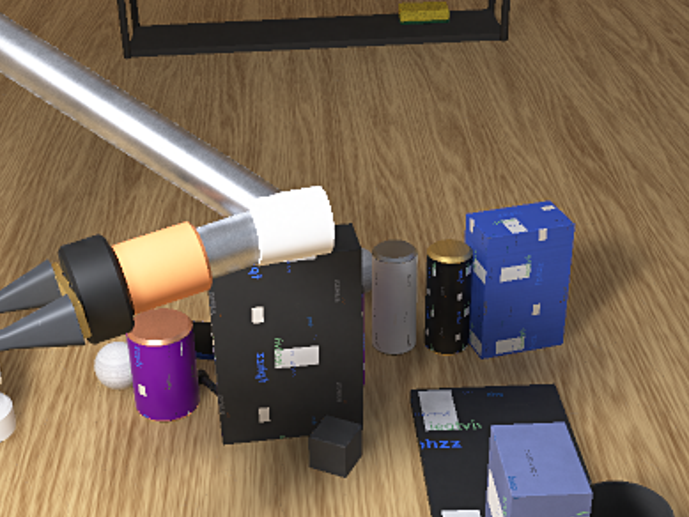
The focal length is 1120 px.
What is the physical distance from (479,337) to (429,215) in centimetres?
37.7

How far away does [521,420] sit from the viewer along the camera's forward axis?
1.221 metres

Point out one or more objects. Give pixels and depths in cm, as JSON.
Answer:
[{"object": "can", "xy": [163, 365], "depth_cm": 120.4}, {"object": "box", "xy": [289, 344], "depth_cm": 115.9}]

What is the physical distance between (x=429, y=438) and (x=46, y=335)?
55.8 centimetres

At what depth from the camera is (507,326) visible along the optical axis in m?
1.336

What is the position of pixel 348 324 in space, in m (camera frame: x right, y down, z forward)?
(0.003, 0.069, 1.160)

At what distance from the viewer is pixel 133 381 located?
1236 millimetres

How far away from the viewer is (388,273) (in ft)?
4.262

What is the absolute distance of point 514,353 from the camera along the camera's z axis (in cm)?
135.8

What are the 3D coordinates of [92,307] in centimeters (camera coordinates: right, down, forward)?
(-17.4, 3.4, 76.8)

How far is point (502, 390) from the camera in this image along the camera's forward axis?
4.164 feet

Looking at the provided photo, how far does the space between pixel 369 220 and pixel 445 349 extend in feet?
1.224

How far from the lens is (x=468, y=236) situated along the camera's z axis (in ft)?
4.347

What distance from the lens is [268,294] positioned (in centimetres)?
112.7
